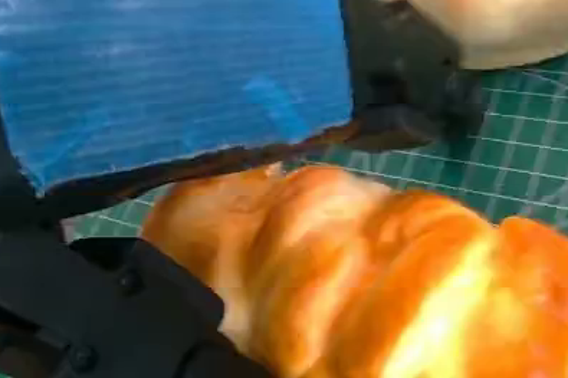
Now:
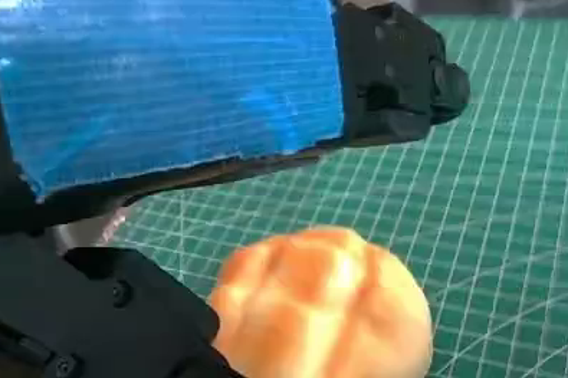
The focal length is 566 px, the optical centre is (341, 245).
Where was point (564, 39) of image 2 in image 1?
out of view
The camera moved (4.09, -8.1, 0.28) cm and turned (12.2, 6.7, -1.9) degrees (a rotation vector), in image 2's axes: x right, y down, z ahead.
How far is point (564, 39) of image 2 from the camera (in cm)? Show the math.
Same point in image 1: out of view, so can't triangulate
Estimated depth ≈ 31.8 cm
